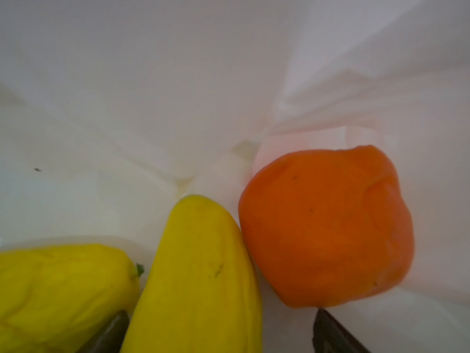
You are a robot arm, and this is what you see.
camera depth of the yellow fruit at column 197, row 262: 0.09 m
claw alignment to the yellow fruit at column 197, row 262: 0.01 m to the left / 0.03 m up
